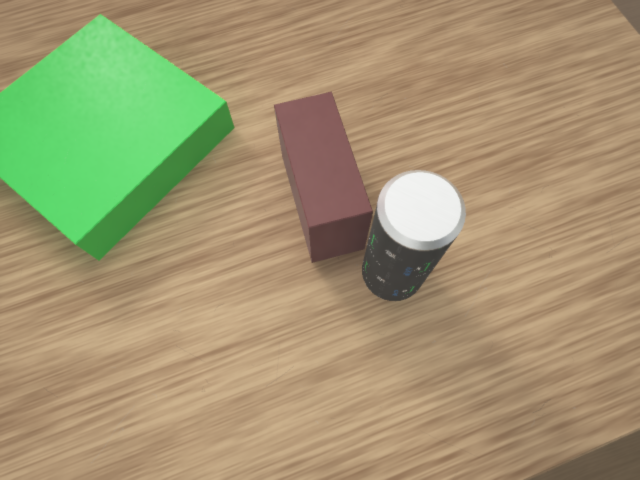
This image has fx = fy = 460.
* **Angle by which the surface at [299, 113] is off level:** 0°
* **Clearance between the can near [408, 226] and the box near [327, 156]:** 0.5 cm
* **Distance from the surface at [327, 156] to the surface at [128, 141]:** 18.1 cm
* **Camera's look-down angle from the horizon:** 69°
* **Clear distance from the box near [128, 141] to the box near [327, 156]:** 5.8 cm
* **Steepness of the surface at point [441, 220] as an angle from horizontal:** 0°
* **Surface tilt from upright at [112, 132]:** 90°
